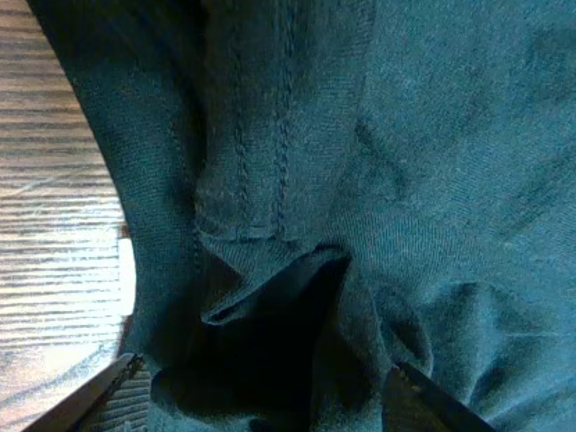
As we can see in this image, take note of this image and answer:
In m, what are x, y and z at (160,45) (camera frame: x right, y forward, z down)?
(-0.027, 0.095, -0.036)

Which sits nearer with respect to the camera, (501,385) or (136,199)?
(136,199)

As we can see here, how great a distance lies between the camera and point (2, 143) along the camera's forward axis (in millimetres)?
105

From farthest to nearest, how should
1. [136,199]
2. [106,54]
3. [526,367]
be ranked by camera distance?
[526,367]
[136,199]
[106,54]

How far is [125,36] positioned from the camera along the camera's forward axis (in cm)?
9.5

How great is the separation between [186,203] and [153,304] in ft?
0.112

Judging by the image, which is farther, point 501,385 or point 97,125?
point 501,385

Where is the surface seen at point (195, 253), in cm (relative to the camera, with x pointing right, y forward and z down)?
(-2.6, 12.3, 1.0)

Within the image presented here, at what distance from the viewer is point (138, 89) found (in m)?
0.101

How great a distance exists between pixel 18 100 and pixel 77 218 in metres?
0.033

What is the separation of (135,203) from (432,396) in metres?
0.084

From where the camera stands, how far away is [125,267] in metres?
0.129

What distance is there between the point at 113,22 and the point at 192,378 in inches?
3.66

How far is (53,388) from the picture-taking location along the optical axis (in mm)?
145

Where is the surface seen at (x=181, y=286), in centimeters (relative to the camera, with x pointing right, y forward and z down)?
(-3.0, 12.7, 2.0)

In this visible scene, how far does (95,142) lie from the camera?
110 millimetres

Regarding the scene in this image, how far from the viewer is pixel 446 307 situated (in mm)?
135

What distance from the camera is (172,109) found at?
4.07 inches

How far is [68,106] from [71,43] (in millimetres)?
15

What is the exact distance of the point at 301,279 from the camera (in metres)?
0.119

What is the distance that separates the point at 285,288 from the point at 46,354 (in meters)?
0.081

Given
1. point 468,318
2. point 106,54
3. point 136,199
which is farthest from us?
point 468,318

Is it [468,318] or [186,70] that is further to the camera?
[468,318]
